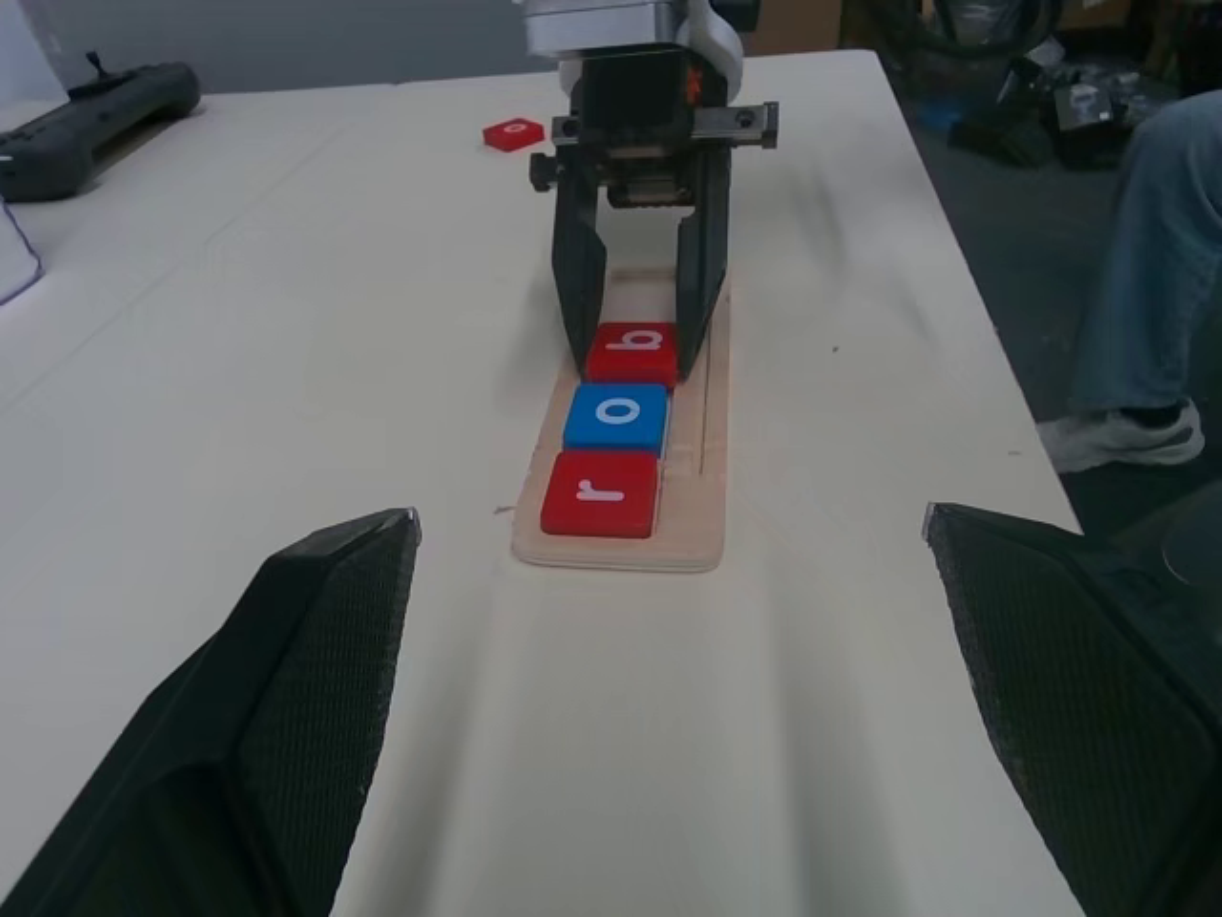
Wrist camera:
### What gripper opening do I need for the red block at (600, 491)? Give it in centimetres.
3

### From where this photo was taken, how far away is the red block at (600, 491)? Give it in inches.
9

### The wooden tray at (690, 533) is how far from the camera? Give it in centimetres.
21

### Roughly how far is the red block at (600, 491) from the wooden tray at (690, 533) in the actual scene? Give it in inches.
1

